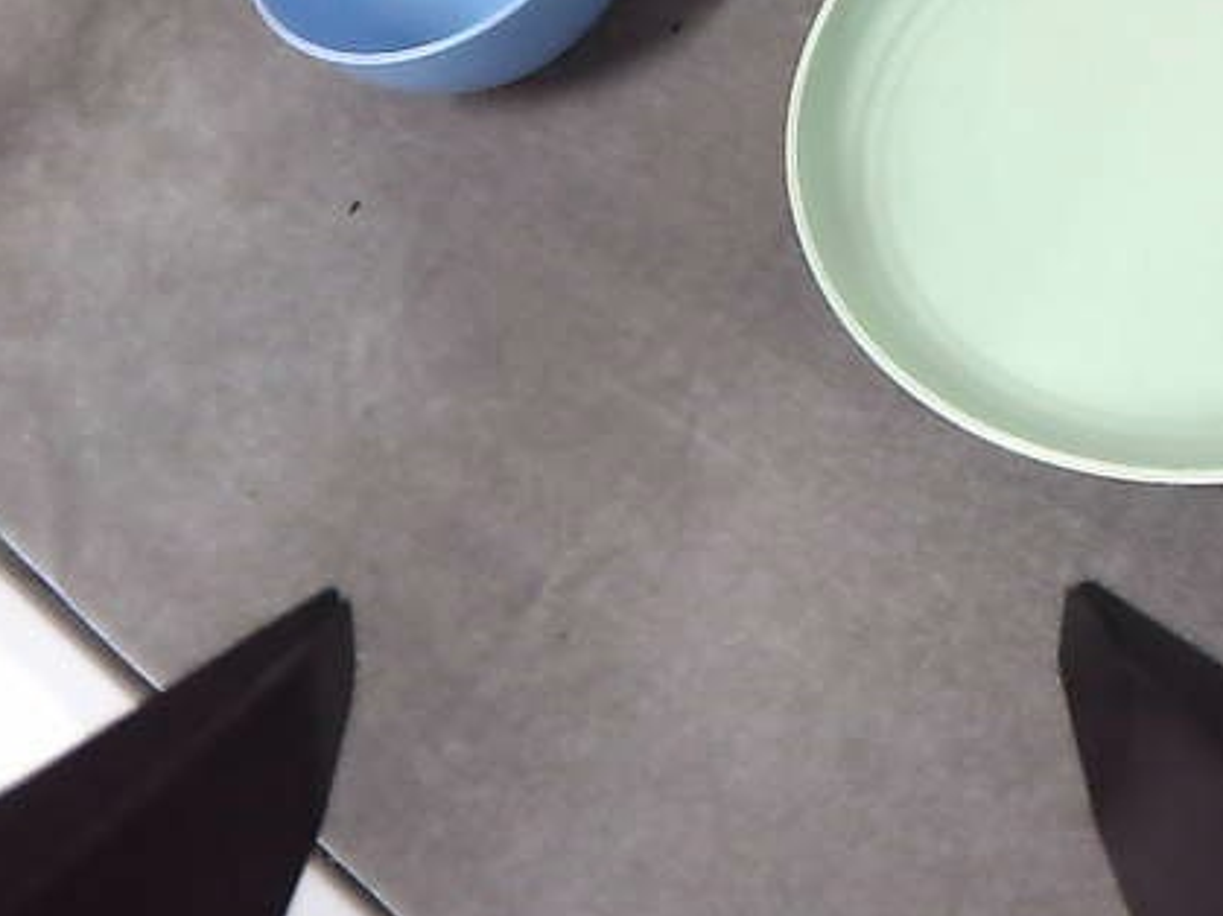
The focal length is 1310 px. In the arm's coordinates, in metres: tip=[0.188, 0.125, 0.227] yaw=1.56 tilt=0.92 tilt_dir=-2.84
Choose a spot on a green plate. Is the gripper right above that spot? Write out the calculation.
Green plate: pixel (1204, 115)
Going straight down, the gripper lands at: (1053, 852)
Error right in the picture ~ 0.061 m
Error up in the picture ~ 0.175 m
Picture right, in the arm's axes = (cos(yaw), sin(yaw)) = (cos(1.56), sin(1.56)) = (0.011, 1.000)
Picture up, in the arm's axes = (-sin(yaw), cos(yaw)) = (-1.000, 0.011)
Move = error right * picture right + error up * picture up = 0.061 * (0.011, 1.000) + 0.175 * (-1.000, 0.011) = (-0.174, 0.063) m
Target = tip + move = (0.188, 0.125) + (-0.174, 0.063) = (0.014, 0.188) m
Length of the move = sqrt((-0.174)**2 + 0.063**2) = 0.185 m
Lined up (within 0.02 m)? 0.185 >= 0.02, so no
